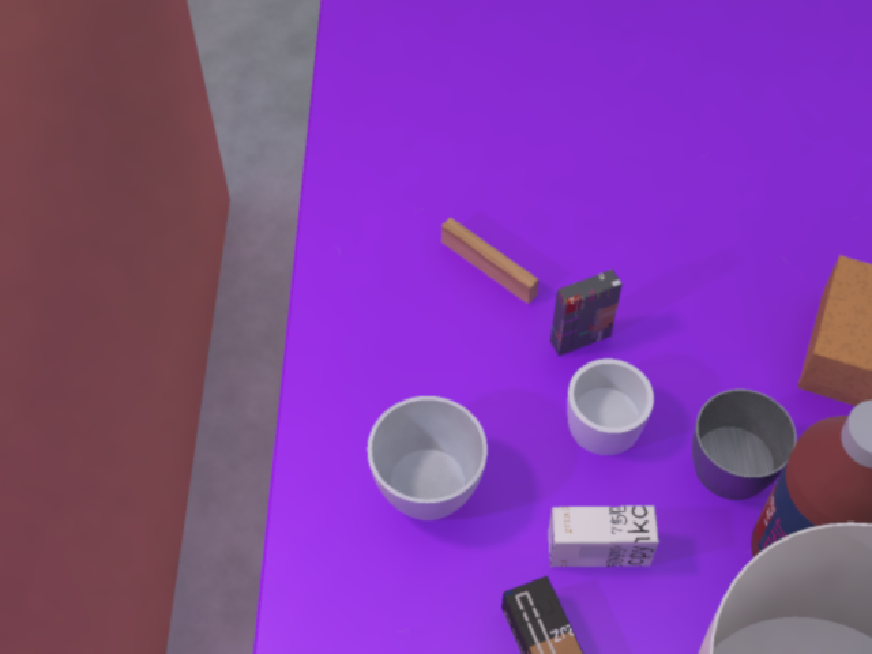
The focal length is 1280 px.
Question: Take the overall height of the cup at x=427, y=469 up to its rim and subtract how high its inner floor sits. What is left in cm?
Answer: 4.3

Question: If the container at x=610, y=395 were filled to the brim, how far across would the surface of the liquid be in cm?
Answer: 4.3

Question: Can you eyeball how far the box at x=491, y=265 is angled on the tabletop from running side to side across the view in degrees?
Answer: 42

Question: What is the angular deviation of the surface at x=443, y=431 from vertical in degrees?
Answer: 15

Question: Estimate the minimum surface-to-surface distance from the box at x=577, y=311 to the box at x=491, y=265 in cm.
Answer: 3.0

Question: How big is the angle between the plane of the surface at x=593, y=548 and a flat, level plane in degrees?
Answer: 89

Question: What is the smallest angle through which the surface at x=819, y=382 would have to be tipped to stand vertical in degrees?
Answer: 0

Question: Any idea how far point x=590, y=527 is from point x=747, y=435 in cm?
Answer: 12.7

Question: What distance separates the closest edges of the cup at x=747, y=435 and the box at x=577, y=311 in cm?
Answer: 8.2

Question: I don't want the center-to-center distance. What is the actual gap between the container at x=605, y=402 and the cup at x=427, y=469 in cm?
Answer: 5.7

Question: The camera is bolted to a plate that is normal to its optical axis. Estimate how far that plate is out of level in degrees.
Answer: 33

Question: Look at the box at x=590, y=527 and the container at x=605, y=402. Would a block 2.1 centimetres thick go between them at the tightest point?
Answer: Yes.

